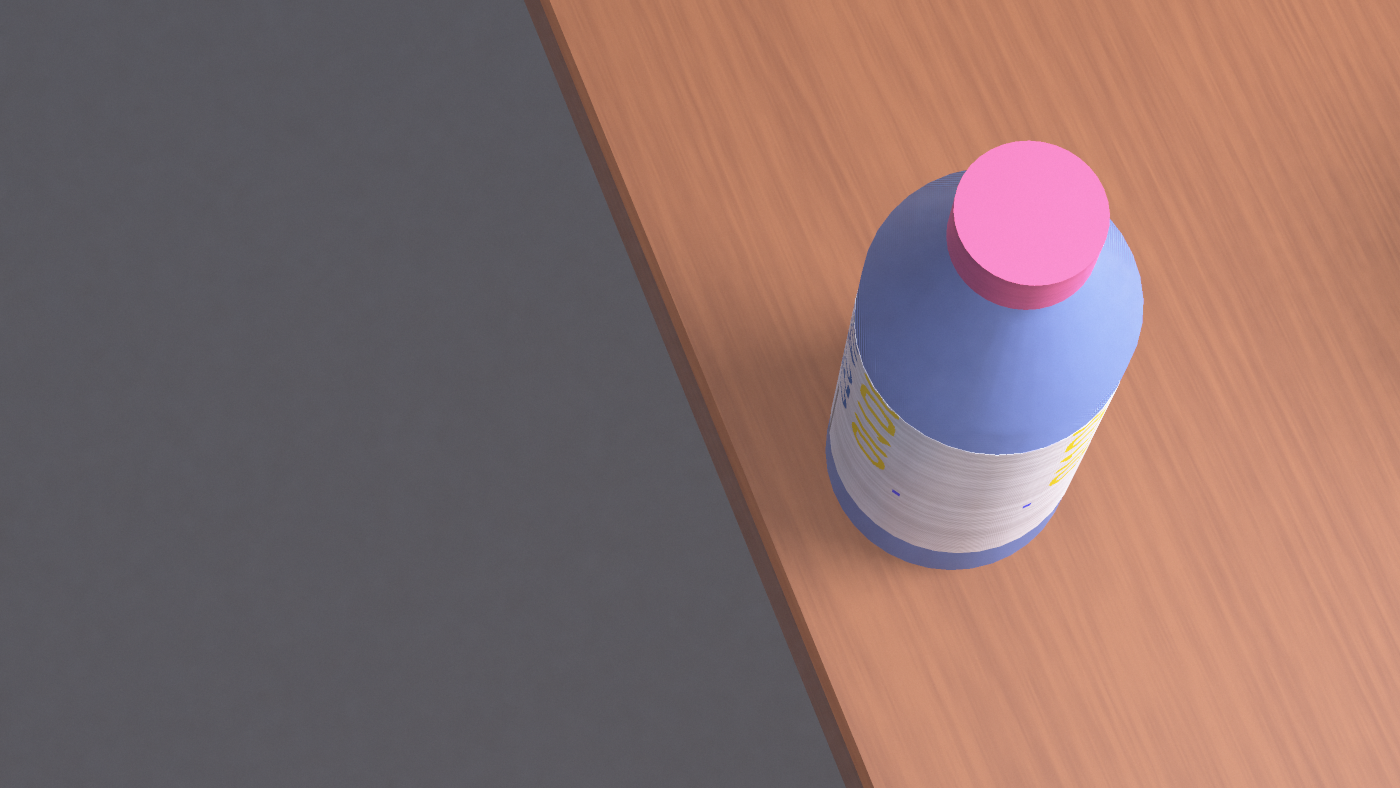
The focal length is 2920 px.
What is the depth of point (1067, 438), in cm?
60.8
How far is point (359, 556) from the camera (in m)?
1.494
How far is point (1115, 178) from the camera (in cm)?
72.4
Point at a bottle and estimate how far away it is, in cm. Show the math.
Location: (981, 357)
Endpoints: (856, 295), (1105, 411)
Size in pixels = √((1105 − 856)² + (411 − 295)²) = 275 px
True size ≈ 5.7 cm
Depth = focal length × true size ÷ size in pixels = 2920 × 5.7 ÷ 275 = 60.5 cm
